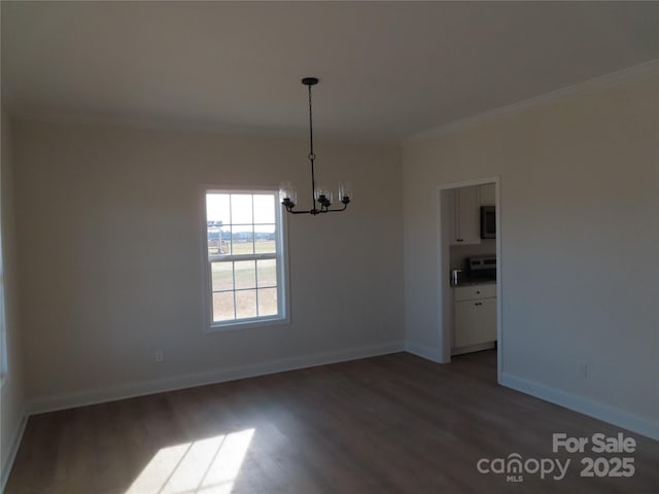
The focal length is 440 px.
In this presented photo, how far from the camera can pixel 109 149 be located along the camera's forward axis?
423 cm

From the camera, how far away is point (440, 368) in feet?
16.4

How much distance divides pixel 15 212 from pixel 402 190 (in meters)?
4.17

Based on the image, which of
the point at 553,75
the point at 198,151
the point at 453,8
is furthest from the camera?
the point at 198,151

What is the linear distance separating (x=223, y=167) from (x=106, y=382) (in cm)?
244

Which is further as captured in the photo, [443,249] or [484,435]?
[443,249]

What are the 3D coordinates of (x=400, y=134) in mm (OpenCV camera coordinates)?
(851, -1360, 5309)

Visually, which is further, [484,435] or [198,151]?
[198,151]

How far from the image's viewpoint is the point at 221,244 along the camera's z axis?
4.80 m

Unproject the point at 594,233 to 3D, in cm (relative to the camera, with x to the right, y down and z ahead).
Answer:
(214, -11, 354)

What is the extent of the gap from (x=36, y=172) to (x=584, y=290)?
486 centimetres

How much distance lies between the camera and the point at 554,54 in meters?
2.93

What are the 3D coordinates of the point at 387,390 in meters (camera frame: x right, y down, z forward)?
(0.58, 1.43, 4.37)

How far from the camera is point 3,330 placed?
10.2ft

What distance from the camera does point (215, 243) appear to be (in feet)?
15.6

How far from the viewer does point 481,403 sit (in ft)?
13.0

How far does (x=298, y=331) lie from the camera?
517 cm

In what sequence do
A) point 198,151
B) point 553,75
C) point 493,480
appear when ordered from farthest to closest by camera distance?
point 198,151 → point 553,75 → point 493,480

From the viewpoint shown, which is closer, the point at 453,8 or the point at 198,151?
the point at 453,8

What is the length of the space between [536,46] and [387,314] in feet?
12.0

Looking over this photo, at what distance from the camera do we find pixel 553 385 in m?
3.92

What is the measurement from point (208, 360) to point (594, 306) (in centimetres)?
370

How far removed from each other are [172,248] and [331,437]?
244cm
